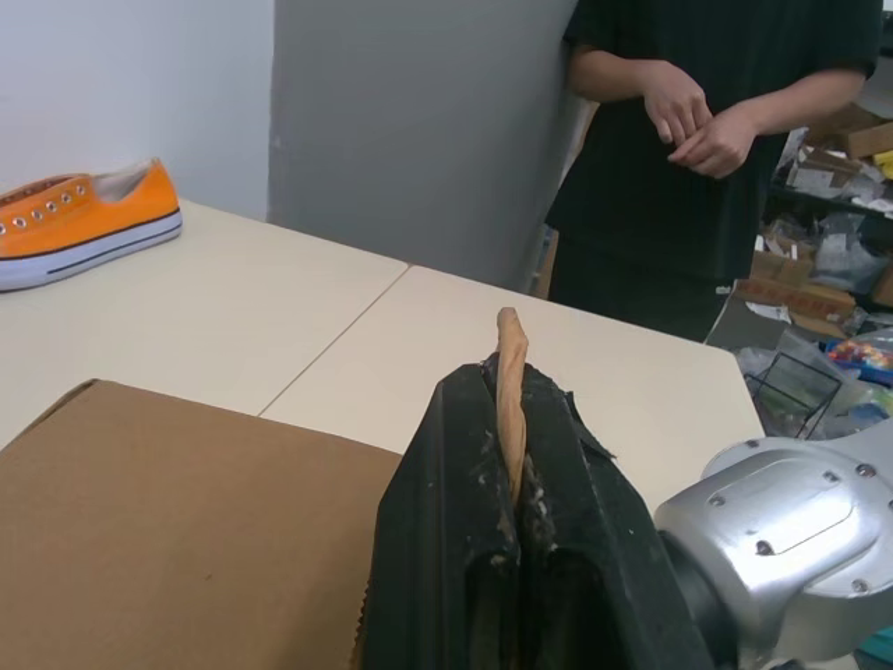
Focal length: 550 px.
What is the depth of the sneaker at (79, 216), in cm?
50.9
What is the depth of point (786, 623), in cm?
15.8
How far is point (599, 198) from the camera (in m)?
0.908
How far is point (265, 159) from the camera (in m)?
0.929
